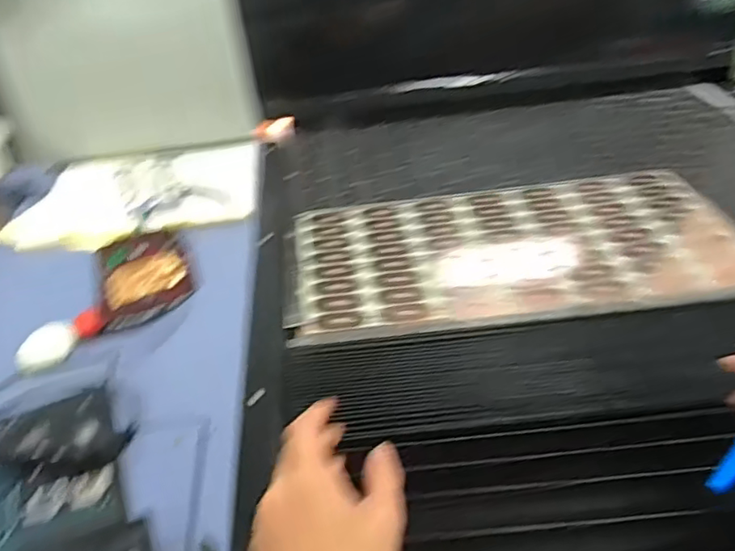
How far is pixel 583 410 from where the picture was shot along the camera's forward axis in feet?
1.70

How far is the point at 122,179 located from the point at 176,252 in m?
0.25

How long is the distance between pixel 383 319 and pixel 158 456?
0.856 feet

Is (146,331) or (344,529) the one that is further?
(146,331)

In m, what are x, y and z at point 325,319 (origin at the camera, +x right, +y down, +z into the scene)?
(-0.045, 0.047, 0.630)

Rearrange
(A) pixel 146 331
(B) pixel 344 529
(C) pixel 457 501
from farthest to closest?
(A) pixel 146 331, (C) pixel 457 501, (B) pixel 344 529

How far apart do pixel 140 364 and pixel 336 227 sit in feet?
1.02

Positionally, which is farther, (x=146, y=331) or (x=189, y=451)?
(x=146, y=331)

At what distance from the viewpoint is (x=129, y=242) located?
77.1cm

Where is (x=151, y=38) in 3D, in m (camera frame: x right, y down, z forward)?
(-0.341, -0.370, 0.956)

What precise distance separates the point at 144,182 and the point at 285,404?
0.52 meters

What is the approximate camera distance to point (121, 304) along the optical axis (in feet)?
2.30

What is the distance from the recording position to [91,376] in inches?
22.72

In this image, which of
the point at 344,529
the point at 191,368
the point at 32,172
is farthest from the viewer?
the point at 32,172

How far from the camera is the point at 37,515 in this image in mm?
447

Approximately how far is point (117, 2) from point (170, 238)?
16.59 inches

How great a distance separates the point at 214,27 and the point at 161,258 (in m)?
0.42

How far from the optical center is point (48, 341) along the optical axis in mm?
646

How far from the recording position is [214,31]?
954 millimetres

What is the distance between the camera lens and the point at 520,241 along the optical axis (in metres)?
0.72

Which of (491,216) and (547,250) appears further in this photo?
(491,216)

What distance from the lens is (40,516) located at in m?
0.45

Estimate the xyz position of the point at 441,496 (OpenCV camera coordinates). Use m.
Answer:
(0.059, 0.178, 0.473)
